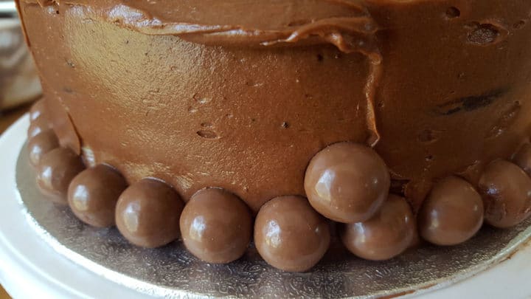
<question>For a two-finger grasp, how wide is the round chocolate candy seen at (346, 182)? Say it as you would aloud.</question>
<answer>Two centimetres</answer>
